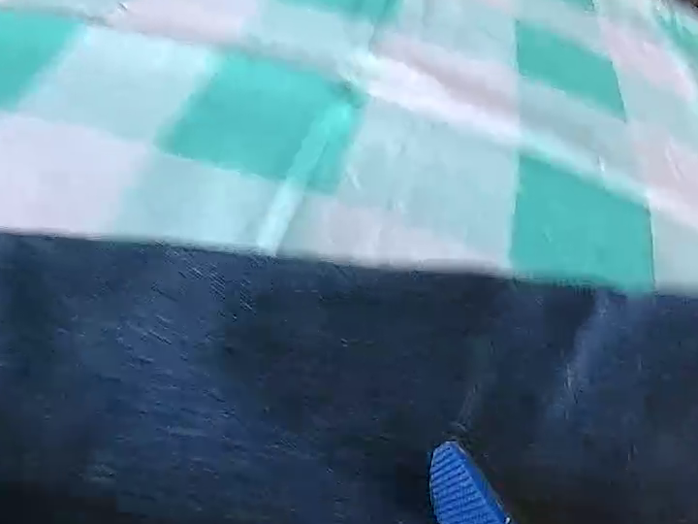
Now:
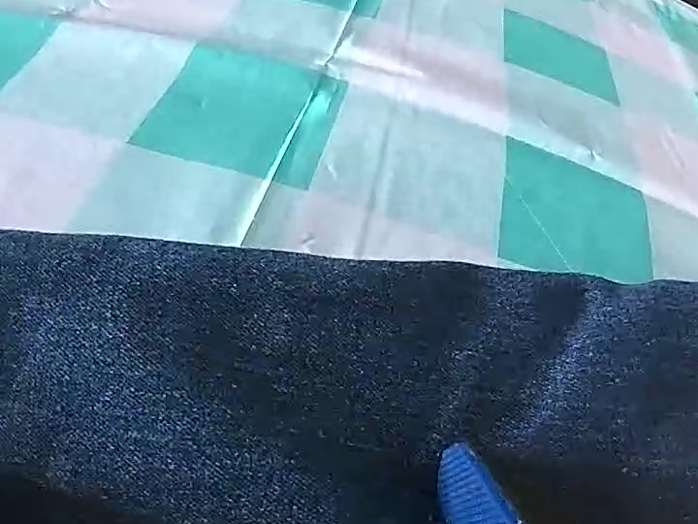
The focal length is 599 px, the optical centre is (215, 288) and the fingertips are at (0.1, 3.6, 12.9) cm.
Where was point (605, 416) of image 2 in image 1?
[610, 419]
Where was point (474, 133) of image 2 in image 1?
[488, 143]
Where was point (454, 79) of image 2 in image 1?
[467, 89]
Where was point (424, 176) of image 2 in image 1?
[442, 185]
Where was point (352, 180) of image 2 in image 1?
[374, 188]
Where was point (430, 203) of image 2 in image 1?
[448, 212]
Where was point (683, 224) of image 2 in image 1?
[685, 236]
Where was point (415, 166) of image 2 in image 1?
[433, 176]
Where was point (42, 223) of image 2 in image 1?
[78, 226]
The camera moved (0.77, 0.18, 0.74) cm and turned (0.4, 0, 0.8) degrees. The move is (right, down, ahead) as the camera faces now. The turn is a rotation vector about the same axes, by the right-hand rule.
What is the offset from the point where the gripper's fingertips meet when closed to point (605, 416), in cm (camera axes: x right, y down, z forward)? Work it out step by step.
Same point in image 1: (610, 419)
Lens distortion: too large to triangulate
Depth: about 11.3 cm
Right of the camera: about 8.9 cm
Down from the camera: about 2.9 cm
Offset = (right, down, depth) - fingertips = (8.9, 2.9, 11.3) - (0.1, 3.6, 12.9) = (8.8, -0.7, -1.6) cm
Would closing now pinch that exact spot? no
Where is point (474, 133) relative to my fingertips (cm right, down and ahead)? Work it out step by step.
Same point in image 1: (488, 143)
Lens distortion: too large to triangulate
Depth: about 18.5 cm
Right of the camera: about 8.8 cm
Down from the camera: about -5.3 cm
Offset = (right, down, depth) - fingertips = (8.8, -5.3, 18.5) - (0.1, 3.6, 12.9) = (8.7, -8.9, 5.6) cm
Would closing now pinch that exact spot? no
